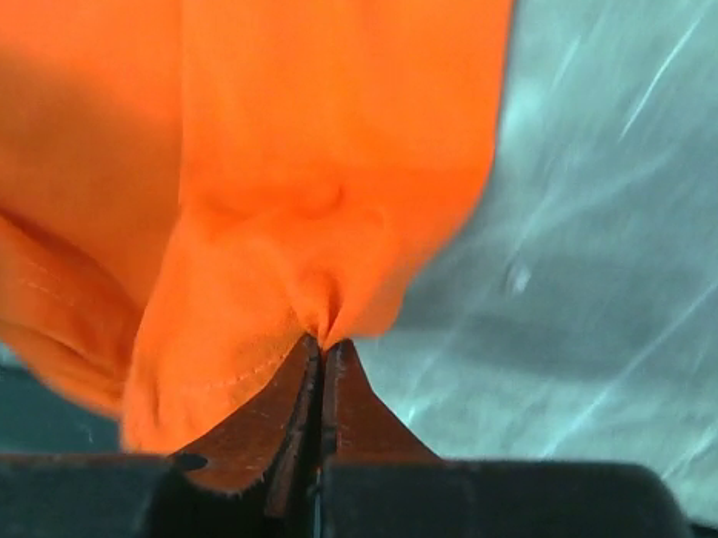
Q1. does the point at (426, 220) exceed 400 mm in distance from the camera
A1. No.

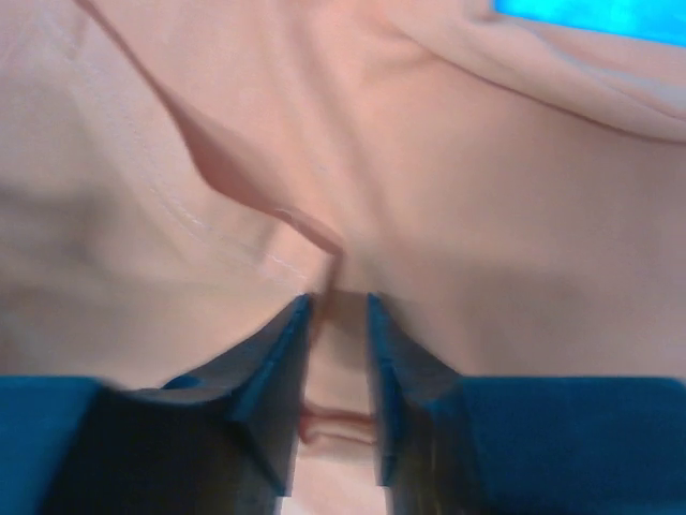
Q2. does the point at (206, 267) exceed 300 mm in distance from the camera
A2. No.

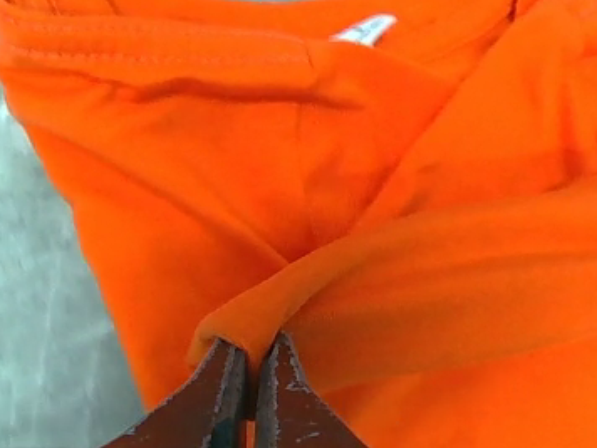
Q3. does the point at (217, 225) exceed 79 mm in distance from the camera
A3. Yes.

